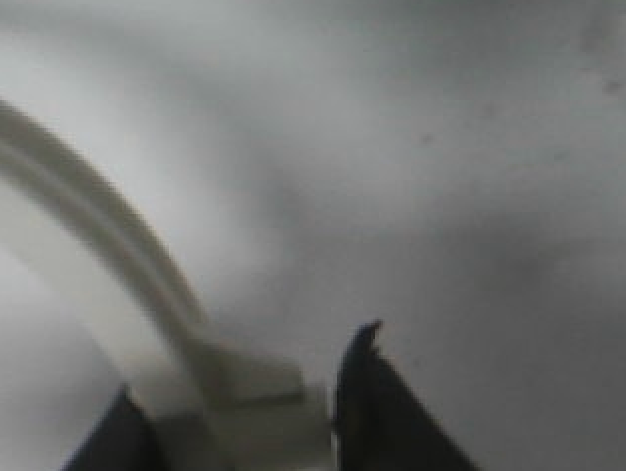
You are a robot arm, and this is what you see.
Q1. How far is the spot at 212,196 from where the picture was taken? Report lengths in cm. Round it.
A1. approximately 15 cm

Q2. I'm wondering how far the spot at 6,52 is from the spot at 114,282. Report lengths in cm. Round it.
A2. approximately 7 cm

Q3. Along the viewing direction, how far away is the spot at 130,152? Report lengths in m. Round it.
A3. approximately 0.15 m

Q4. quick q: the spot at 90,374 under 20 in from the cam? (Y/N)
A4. Y

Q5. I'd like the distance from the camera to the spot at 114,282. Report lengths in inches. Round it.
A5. approximately 4 in

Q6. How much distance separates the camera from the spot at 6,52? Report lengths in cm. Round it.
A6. approximately 15 cm

